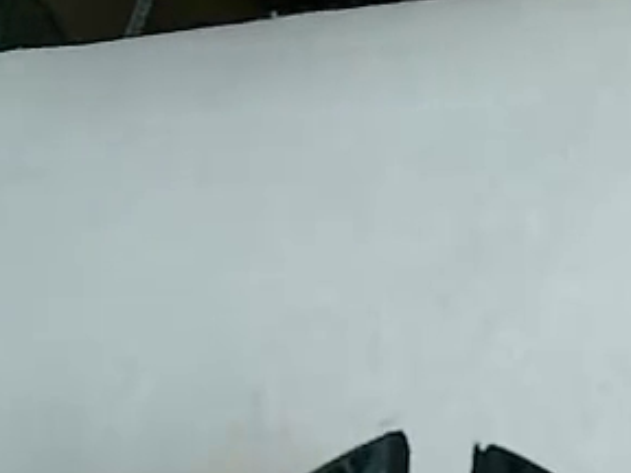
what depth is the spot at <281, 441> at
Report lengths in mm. That's 298 mm.
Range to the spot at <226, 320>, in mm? Its depth is about 332 mm.
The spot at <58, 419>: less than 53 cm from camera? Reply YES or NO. YES.
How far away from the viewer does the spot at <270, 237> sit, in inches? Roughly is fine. It's 14 in away.
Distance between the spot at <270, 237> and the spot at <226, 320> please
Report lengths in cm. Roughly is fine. 3 cm
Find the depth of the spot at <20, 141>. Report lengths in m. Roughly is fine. 0.42 m or so.
